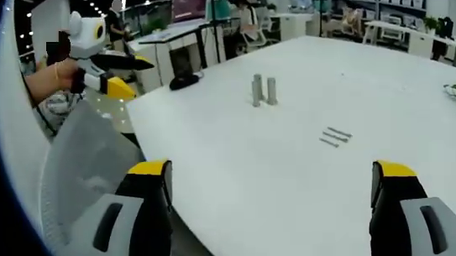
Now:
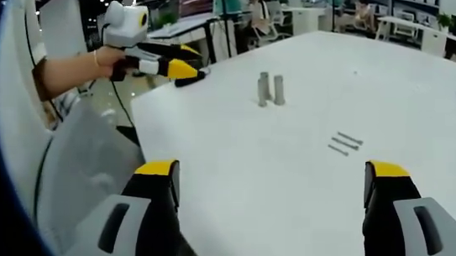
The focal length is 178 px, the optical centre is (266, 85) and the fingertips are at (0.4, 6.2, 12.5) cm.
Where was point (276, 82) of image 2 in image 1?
[269, 84]
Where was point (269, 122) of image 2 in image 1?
[263, 120]
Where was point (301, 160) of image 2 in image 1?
[296, 153]
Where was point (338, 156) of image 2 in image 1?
[329, 148]
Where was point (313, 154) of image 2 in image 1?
[306, 149]
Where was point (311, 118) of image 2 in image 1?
[302, 116]
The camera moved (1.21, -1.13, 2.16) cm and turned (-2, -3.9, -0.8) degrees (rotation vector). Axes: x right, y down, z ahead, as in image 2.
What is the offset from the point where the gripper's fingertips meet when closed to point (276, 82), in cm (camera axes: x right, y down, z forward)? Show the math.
In image 1: (269, 84)
Lens distortion: small
Corrected for the turn = (269, 84) rotated by (2, 3.9, 0.8) degrees = (281, 78)
Parallax in x = 281 - 276 = 5 px, too small to triangulate
Estimated depth ~ 38.0 cm
Right of the camera = (x - centre x) * depth / focal length = (276 - 266) * 38.0 / 178 = 2.1 cm
Down from the camera = (y - centre y) * depth / focal length = (82 - 85) * 38.0 / 178 = -0.6 cm
Offset = (right, down, depth) - fingertips = (2.1, -0.6, 38.0) - (0.4, 6.2, 12.5) = (1.7, -6.8, 25.5) cm
Between the fingers? no
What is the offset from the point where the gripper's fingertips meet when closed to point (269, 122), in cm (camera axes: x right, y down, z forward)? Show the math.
In image 1: (263, 120)
Lens distortion: small
Corrected for the turn = (263, 120) rotated by (2, 3.9, 0.8) degrees = (275, 114)
Parallax in y = 114 - 122 = -8 px, too small to triangulate
Estimated depth ~ 34.8 cm
Right of the camera = (x - centre x) * depth / focal length = (269 - 266) * 34.8 / 178 = 0.6 cm
Down from the camera = (y - centre y) * depth / focal length = (122 - 85) * 34.8 / 178 = 7.2 cm
Offset = (right, down, depth) - fingertips = (0.6, 7.2, 34.8) - (0.4, 6.2, 12.5) = (0.2, 1.0, 22.3) cm
Between the fingers? no
